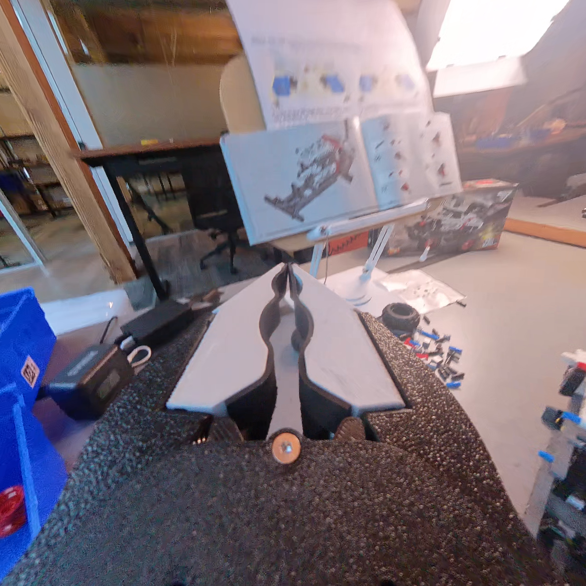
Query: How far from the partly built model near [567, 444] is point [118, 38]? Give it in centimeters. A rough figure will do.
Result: 427
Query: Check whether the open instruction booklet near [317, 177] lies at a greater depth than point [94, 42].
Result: no
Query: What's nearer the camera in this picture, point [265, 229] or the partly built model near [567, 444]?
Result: partly built model near [567, 444]
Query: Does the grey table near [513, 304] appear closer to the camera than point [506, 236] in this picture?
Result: yes
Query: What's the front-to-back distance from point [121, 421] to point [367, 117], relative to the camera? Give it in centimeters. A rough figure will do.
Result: 29
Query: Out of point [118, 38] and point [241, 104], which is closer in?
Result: point [241, 104]
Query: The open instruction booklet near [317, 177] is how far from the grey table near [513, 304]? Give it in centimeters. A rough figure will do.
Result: 39
